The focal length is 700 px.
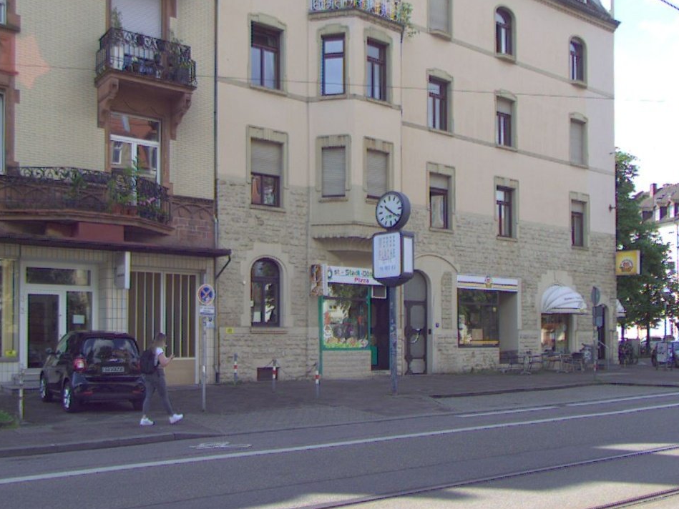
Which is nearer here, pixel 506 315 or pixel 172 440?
pixel 172 440

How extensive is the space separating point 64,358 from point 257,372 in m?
8.41

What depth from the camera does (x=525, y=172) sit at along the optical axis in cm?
3011

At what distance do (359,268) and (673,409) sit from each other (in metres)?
10.7

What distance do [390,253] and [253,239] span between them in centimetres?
465

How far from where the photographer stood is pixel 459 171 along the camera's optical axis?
27.4 meters

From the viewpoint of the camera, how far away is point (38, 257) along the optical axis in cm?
1736

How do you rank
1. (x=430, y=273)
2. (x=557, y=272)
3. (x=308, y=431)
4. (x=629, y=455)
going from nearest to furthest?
(x=629, y=455) → (x=308, y=431) → (x=430, y=273) → (x=557, y=272)

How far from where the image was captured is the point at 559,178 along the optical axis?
1244 inches

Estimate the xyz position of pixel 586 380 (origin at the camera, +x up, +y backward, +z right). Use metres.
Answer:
(-4.02, -23.95, 8.06)

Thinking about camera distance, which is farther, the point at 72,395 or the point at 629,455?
the point at 72,395

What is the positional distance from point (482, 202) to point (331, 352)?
9432 mm

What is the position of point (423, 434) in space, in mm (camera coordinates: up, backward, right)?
(-2712, -11064, 1315)

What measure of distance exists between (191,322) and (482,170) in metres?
13.8

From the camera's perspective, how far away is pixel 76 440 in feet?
33.4

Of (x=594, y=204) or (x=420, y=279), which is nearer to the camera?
(x=420, y=279)

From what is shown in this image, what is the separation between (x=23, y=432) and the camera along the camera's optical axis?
33.5 feet

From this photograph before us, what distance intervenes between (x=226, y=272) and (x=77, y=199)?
15.6ft

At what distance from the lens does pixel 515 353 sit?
94.5ft

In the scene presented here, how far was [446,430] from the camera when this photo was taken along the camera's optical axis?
11.7 metres

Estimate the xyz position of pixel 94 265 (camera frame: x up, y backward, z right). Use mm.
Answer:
(-261, -18324, -6571)

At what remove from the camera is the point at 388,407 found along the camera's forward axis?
50.6 ft

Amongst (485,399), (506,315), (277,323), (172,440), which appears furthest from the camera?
(506,315)
